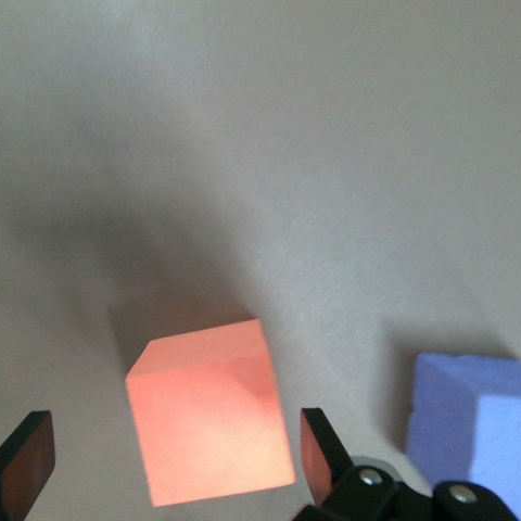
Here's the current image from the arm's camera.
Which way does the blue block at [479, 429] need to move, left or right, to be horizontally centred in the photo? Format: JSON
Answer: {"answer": "left"}
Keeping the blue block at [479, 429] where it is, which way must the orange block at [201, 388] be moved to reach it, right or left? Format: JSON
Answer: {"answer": "right"}
